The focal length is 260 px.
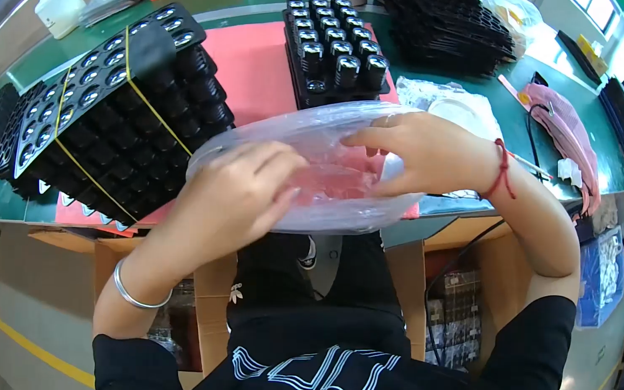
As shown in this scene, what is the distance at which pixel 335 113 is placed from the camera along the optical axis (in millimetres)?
225

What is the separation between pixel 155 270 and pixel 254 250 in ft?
1.341

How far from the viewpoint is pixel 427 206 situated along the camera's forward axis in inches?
11.60

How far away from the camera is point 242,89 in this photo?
1.070ft

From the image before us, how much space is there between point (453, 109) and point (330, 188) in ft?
0.764

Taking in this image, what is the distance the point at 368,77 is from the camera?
0.820 feet

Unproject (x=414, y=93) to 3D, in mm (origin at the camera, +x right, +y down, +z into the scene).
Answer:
(162, -155, 357)

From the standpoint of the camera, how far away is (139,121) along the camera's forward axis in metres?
0.169

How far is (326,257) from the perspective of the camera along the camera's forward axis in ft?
3.525

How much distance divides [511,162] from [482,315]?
99.6cm

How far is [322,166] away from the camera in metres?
0.280

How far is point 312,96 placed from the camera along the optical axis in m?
0.257

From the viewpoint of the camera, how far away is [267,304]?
1.682 feet

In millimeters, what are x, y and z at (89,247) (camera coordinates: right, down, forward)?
(-742, 180, 616)

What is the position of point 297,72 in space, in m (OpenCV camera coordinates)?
(-0.013, -0.134, 0.260)
